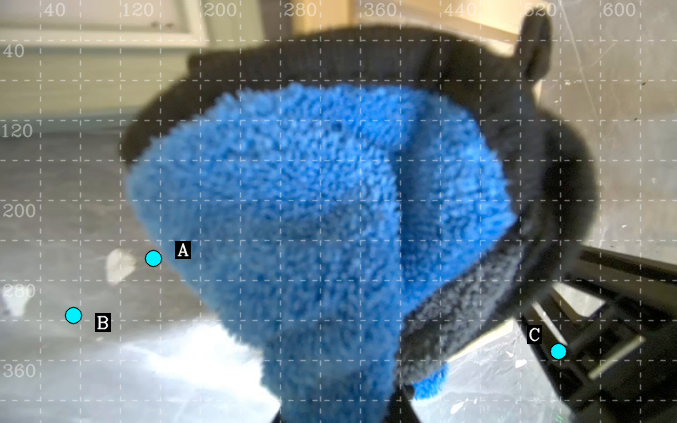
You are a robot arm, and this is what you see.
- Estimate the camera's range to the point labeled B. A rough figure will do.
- 3 inches
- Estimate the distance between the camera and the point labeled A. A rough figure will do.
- 4 inches
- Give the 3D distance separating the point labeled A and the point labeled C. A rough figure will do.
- 7 inches
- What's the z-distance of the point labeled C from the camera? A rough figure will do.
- 4 inches
